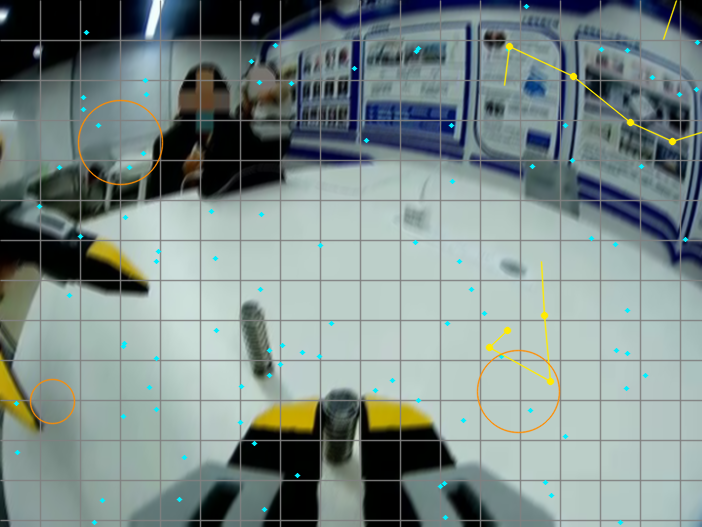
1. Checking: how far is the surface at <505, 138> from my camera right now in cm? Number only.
170.8
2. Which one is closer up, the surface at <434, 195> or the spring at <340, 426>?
spring at <340, 426>
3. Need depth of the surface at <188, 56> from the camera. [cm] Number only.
300.6
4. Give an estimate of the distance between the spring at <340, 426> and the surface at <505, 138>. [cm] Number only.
218.7
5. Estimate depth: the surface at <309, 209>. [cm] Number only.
51.4
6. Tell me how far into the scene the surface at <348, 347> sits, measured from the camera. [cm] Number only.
21.7
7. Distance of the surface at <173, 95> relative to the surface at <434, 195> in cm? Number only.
454.9
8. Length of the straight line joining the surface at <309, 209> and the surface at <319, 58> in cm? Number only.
327.0
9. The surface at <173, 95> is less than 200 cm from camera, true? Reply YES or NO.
NO
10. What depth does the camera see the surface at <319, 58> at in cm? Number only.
276.3
